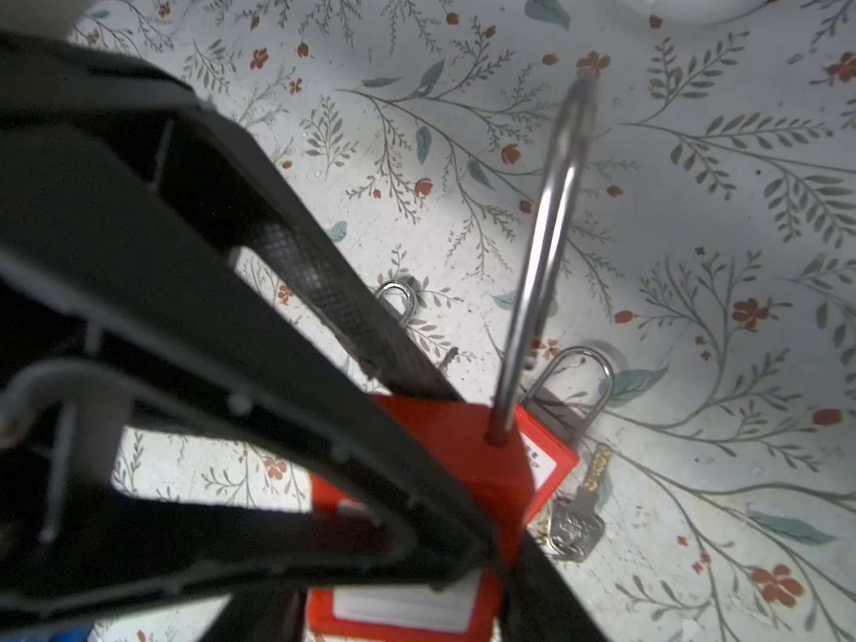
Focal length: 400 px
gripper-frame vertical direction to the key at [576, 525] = down
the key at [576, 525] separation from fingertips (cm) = 13.7
